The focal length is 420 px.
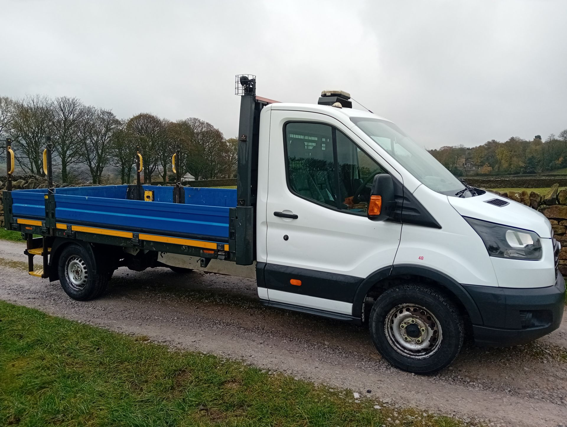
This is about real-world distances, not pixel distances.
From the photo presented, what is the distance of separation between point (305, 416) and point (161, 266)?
4.30m

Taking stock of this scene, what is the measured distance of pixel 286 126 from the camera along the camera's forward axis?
4.38m

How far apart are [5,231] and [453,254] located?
1261 centimetres

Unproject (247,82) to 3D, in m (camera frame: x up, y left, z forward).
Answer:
(1.39, 0.39, 4.46)

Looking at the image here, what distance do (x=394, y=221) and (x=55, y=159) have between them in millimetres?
29704

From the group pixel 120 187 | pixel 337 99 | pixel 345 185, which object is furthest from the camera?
pixel 120 187

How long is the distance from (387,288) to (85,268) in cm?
431

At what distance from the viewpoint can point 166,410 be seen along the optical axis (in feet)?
10.7

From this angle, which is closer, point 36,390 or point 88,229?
point 36,390

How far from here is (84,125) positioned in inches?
1171

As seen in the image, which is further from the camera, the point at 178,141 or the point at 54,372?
the point at 178,141

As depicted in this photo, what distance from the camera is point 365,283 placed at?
4.03 metres

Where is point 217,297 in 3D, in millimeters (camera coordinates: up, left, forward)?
(-1252, 988, 6234)

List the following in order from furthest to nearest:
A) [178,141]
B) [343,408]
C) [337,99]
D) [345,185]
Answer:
[178,141] > [337,99] > [345,185] > [343,408]

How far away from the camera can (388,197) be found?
3.70 m

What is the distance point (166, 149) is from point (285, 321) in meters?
29.7

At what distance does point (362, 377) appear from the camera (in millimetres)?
3914

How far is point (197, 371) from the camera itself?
387 centimetres

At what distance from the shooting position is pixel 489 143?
19.1 meters

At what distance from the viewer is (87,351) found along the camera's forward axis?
427 cm

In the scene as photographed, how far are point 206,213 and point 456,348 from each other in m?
2.87

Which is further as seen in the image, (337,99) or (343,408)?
(337,99)

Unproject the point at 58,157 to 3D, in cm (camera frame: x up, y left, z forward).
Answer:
(374, 1512, 2812)
